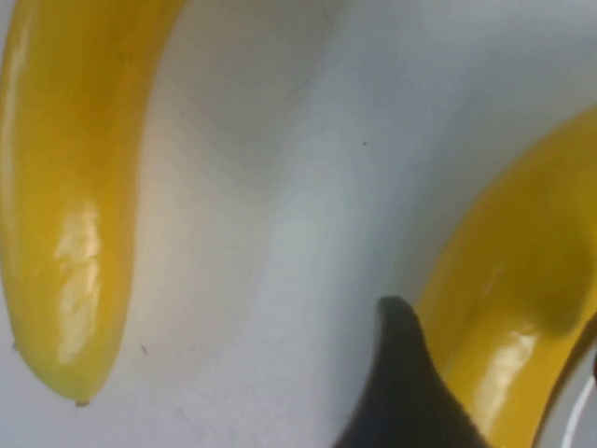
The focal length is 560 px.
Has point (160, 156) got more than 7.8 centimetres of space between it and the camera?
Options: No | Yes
Yes

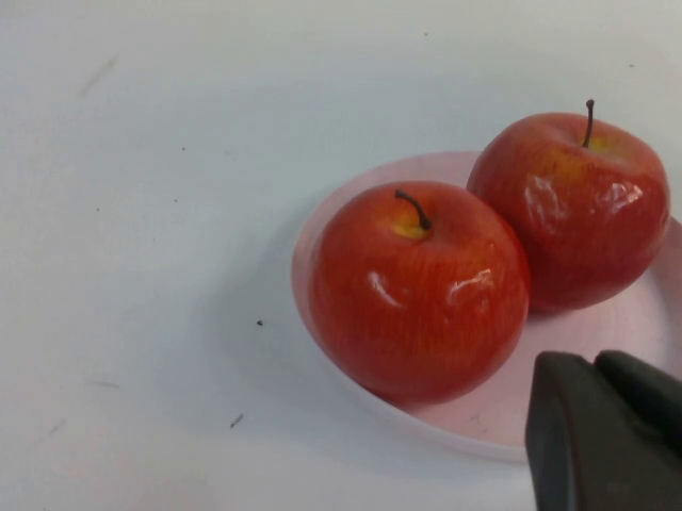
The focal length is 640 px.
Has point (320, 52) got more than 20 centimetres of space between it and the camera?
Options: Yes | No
Yes

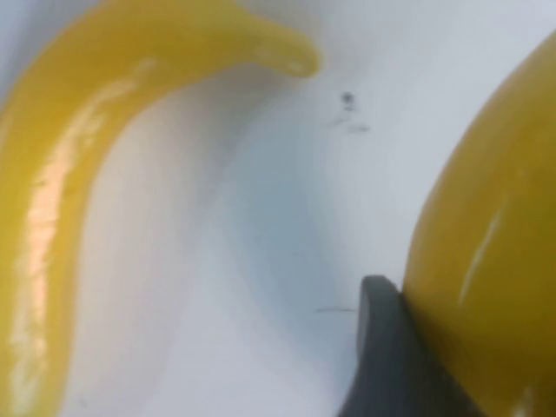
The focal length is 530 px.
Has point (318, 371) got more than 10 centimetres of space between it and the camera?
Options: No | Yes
Yes

